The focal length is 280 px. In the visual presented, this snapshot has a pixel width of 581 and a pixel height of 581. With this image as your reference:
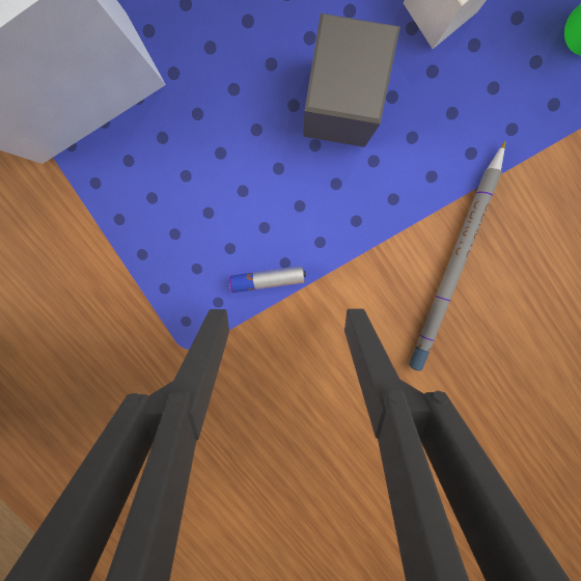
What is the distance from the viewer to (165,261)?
0.568 feet

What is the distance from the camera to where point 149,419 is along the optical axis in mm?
92

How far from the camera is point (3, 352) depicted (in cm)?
18.6

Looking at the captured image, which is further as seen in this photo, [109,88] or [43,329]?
[43,329]

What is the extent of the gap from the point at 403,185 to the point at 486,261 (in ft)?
0.226

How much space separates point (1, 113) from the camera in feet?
0.411

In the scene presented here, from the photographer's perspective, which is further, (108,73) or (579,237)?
(579,237)

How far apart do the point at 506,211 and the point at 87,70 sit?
229mm

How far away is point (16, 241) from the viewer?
17.4 centimetres

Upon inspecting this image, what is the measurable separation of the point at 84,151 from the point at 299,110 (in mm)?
128

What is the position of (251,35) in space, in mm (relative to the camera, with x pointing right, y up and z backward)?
(-21, 139, -153)

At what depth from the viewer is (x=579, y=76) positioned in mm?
151

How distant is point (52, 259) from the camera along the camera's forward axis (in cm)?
17.6

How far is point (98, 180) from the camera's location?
6.56 inches

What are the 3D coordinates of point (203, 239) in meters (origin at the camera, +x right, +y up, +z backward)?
(-0.053, 0.031, -0.170)

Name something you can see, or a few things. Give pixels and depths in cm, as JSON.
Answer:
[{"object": "pen", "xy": [458, 260], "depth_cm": 16.0}, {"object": "battery", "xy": [267, 279], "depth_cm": 16.2}, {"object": "block", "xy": [349, 79], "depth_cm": 12.5}]

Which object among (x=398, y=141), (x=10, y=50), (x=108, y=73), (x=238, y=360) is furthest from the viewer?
(x=238, y=360)

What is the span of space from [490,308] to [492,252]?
0.034 metres
